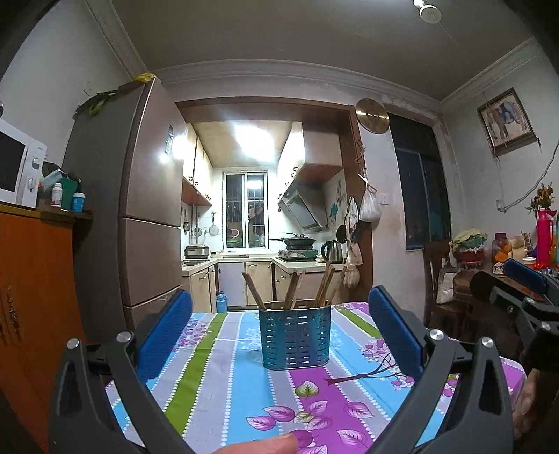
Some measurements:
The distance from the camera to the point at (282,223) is 3.63 m.
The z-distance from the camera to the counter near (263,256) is 3.16 m.
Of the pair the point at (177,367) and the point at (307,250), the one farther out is the point at (307,250).
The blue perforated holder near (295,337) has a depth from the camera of 0.40 m.
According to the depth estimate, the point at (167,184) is 1.02 m from the camera.
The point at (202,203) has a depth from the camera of 3.20 m.
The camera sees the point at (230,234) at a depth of 3.63 m.
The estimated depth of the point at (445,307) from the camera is 1.29 m.
